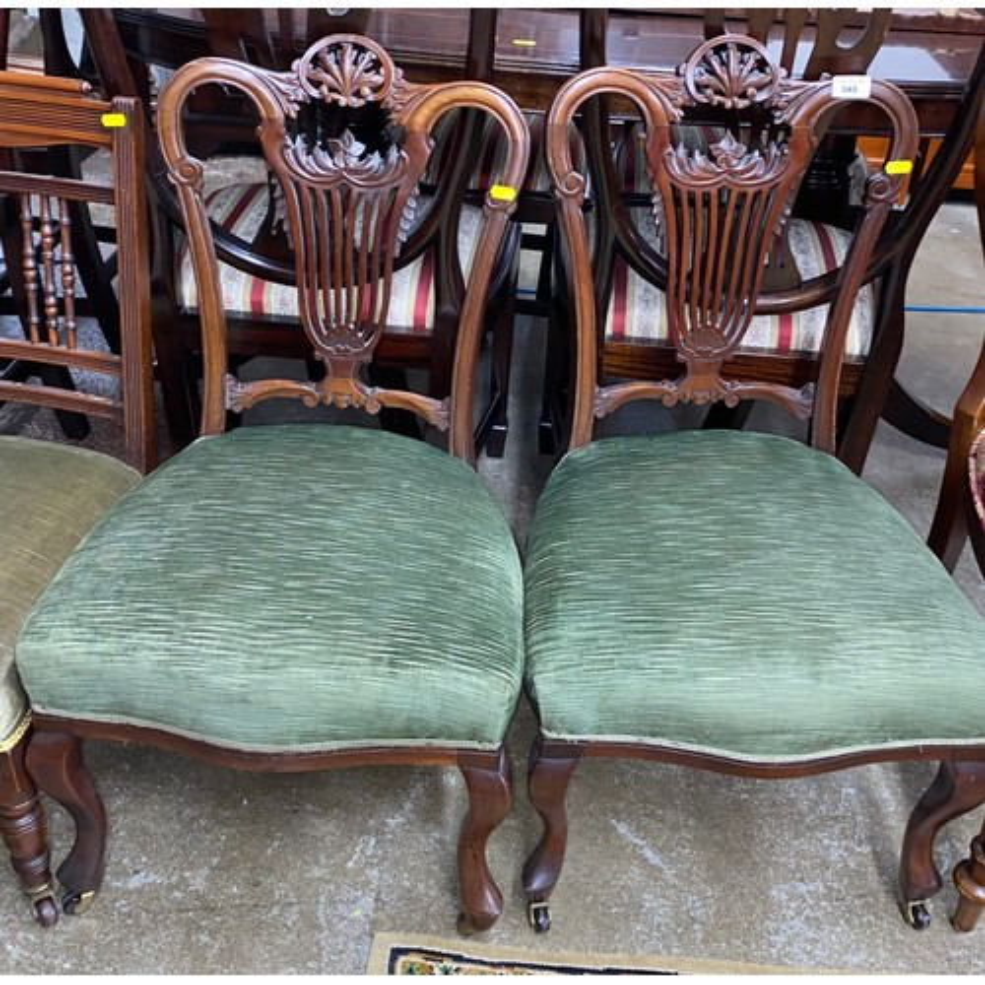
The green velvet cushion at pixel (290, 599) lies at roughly 151.0 cm from the camera.
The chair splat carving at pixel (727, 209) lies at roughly 171.8 cm from the camera.
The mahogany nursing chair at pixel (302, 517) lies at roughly 161.4 cm from the camera.
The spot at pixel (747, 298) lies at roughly 177.2 cm from the camera.
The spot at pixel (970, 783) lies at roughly 157.0 cm from the camera.
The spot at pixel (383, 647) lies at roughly 147.6 cm from the camera.
